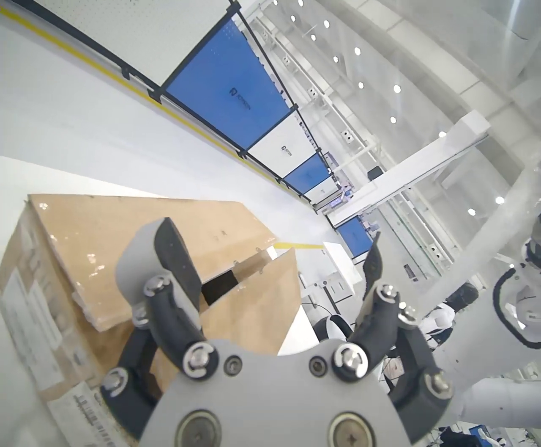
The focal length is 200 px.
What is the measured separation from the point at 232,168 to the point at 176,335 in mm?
2788

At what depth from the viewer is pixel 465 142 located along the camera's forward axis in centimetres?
402.0

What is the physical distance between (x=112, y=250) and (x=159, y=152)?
1.686 m

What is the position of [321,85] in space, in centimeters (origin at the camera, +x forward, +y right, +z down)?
(653.9, 146.3, -455.4)

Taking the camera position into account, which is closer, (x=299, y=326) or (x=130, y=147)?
(x=299, y=326)

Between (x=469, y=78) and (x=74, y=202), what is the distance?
20.708 ft

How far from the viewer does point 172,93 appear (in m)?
2.017

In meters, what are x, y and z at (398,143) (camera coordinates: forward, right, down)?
(5.965, 3.651, -2.401)

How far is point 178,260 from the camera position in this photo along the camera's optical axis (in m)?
0.093

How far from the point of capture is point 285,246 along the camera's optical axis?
2.750m

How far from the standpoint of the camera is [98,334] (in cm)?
12.5

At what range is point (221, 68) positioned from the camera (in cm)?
199.9

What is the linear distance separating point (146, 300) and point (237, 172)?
111.12 inches

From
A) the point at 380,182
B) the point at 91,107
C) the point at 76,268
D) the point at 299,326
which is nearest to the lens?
the point at 76,268

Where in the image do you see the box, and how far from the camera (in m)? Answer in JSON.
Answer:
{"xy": [98, 237], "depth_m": 0.150}

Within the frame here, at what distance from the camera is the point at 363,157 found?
634.9 cm

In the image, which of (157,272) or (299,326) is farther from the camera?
(299,326)

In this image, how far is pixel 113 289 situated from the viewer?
130 mm
